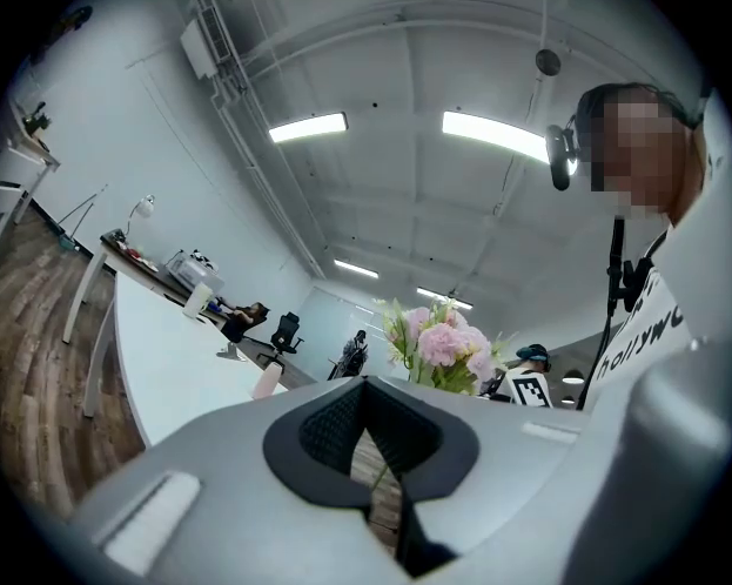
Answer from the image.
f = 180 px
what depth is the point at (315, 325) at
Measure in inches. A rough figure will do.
198 inches
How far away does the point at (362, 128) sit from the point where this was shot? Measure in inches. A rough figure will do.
83 inches
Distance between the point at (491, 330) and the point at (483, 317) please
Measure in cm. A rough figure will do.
41 centimetres
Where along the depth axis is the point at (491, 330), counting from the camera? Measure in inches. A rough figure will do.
161 inches
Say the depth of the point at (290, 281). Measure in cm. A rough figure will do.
486 centimetres
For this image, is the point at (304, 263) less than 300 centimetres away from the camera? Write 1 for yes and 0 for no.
0
